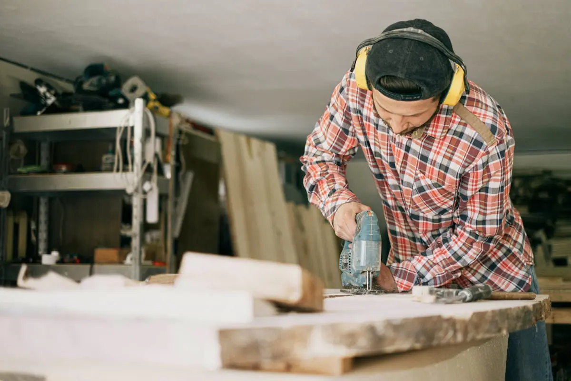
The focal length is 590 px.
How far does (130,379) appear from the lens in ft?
2.75

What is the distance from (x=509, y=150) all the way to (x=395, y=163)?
0.37m

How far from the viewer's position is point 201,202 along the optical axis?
5.82 metres

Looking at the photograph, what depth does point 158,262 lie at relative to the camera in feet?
14.0

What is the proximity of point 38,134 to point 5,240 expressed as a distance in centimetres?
79

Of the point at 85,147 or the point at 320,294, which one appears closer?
the point at 320,294

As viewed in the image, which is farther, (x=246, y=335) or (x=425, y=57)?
(x=425, y=57)

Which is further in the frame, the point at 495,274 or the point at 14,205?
the point at 14,205

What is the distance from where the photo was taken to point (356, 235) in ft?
5.83

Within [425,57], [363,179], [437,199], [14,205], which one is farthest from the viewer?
[363,179]

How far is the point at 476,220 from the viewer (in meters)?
1.87

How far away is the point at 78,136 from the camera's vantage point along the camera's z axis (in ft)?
14.4

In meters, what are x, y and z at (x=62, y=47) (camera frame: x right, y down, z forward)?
(-1.53, -0.98, 4.04)

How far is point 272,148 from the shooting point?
269 inches

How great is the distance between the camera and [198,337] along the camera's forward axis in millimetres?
735

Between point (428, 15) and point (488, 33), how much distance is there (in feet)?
1.76

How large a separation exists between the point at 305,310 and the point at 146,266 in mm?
3200

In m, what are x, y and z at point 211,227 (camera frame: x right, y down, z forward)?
(-0.75, 0.38, 6.02)

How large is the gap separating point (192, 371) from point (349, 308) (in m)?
0.41

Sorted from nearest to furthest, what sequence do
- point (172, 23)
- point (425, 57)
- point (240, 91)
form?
point (425, 57) → point (172, 23) → point (240, 91)

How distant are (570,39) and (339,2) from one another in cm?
164

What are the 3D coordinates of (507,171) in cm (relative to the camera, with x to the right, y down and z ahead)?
(70, -6, 185)

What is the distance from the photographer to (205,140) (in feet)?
19.1
